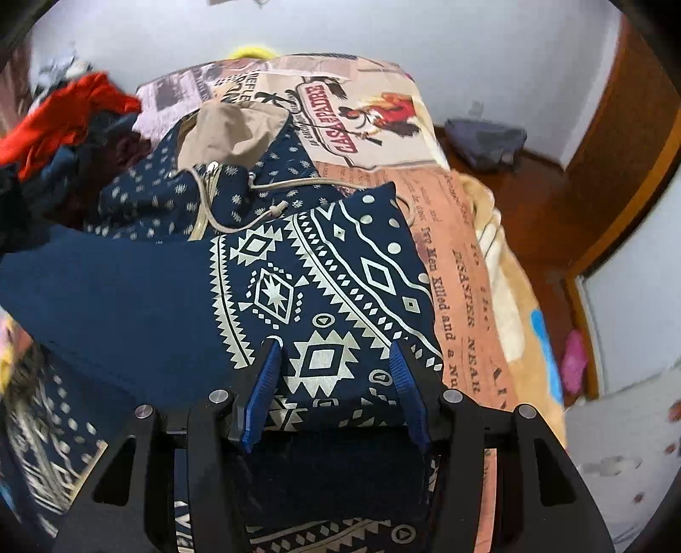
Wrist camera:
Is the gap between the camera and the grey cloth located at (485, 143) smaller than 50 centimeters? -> no
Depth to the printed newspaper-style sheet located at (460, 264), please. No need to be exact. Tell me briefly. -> Close to 19 centimeters.
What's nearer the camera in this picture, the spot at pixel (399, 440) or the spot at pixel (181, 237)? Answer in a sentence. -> Pretty sure it's the spot at pixel (399, 440).
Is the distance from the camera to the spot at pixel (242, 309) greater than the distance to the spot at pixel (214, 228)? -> no
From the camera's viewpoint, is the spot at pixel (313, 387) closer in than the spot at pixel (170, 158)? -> yes
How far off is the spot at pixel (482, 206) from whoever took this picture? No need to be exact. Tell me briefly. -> Depth: 27 centimeters.
